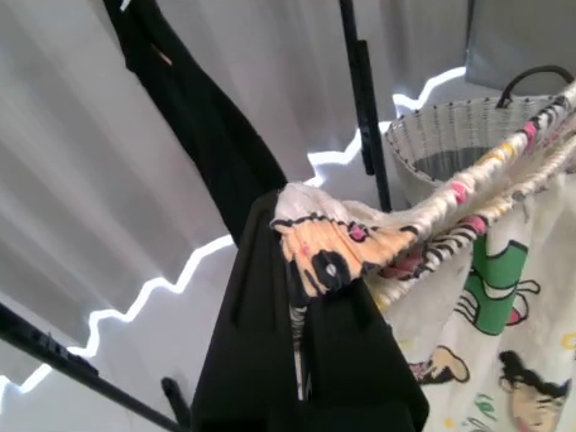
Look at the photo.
**Which is the more distant of the spot at column 438, row 100 and the spot at column 110, row 188?
a: the spot at column 110, row 188
b: the spot at column 438, row 100**
b

**Which is the more distant of the spot at column 298, row 115 and the spot at column 431, row 96?
a: the spot at column 431, row 96
b: the spot at column 298, row 115**
a

**Which is the more distant of the spot at column 91, row 169 and the spot at column 24, row 397?
a: the spot at column 24, row 397
b: the spot at column 91, row 169**
a

**how far apart the spot at column 91, row 169 and the spot at column 144, row 384
a: 4 feet
b: 1 foot
c: 2 feet**
c

**quick q: the spot at column 144, row 384 under 8 feet from the cam?
a: No
b: Yes**
b

**How much distance lies between the spot at column 431, row 96 and the spot at column 110, row 188, point to point?
a: 15 feet
b: 4 feet
c: 28 feet
d: 8 feet**
b

